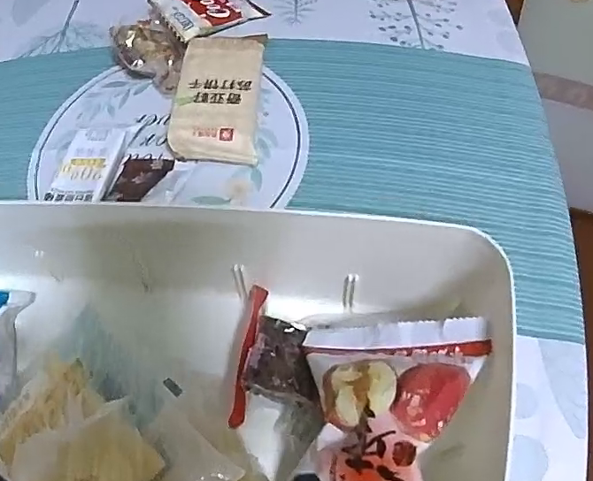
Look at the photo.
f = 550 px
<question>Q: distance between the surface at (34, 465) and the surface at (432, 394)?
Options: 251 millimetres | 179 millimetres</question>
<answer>179 millimetres</answer>
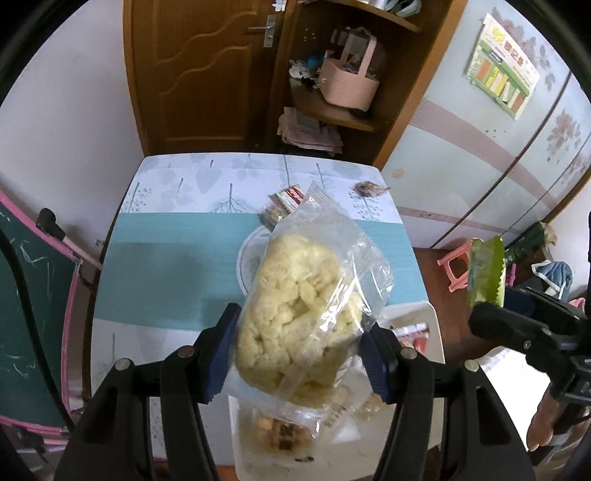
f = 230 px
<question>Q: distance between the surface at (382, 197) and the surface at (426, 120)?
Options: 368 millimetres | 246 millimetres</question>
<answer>368 millimetres</answer>
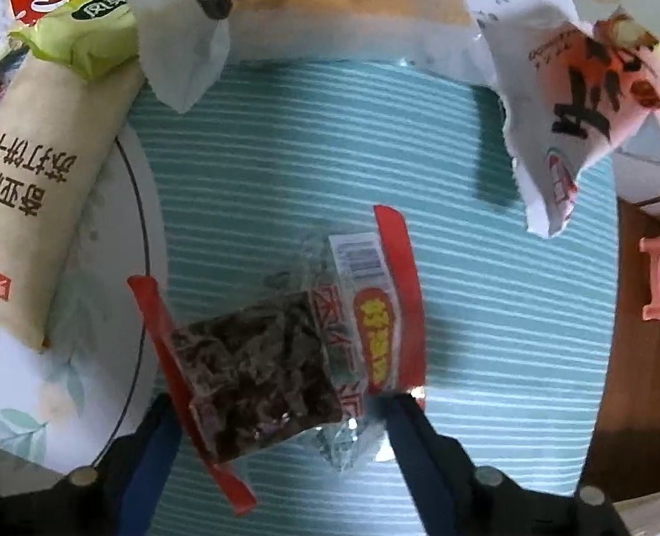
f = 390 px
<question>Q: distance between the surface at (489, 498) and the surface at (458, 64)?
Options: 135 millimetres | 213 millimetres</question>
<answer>135 millimetres</answer>
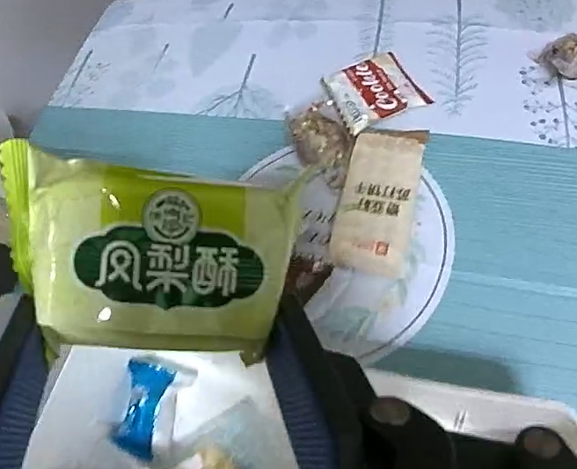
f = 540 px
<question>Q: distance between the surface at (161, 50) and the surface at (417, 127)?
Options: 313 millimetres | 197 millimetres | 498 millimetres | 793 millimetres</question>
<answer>313 millimetres</answer>
